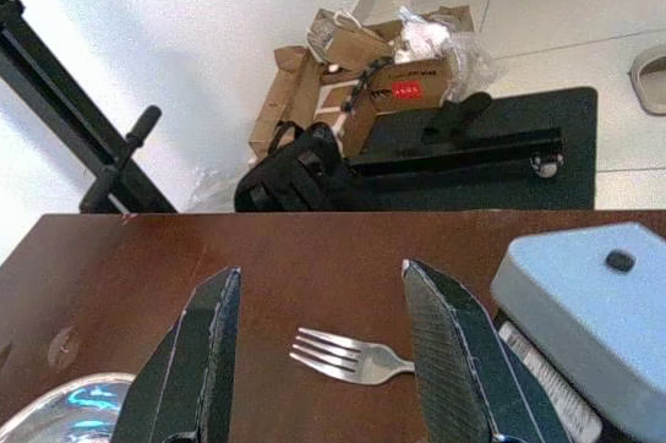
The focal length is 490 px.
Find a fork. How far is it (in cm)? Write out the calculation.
Location: (354, 357)
Endpoints: (347, 382), (356, 339)
Size in pixels = √((356 − 347)² + (382 − 339)²) = 44 px
Real size ≈ 2.3 cm
Distance = focal length × real size / size in pixels = 490 × 2.3 / 44 = 25.6 cm
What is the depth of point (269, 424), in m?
0.252
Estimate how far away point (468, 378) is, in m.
0.074
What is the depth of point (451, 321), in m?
0.083
